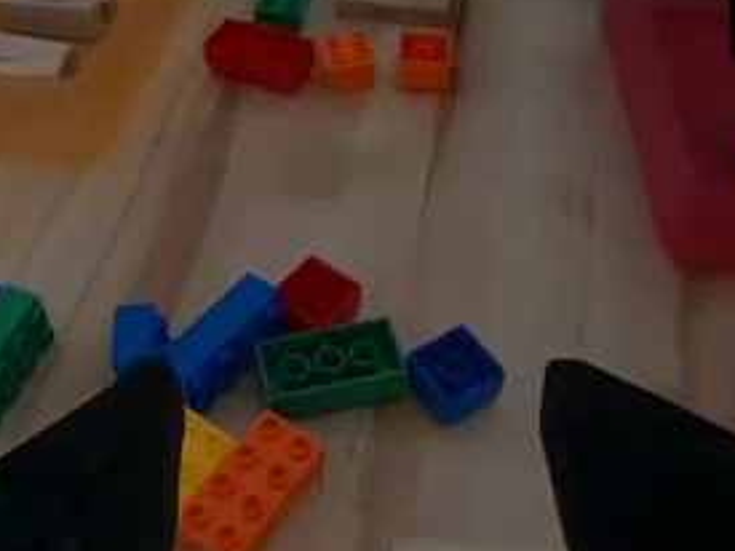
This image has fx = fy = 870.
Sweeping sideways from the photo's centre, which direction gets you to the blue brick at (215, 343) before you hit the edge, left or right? left
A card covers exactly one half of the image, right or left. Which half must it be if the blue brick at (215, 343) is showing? right
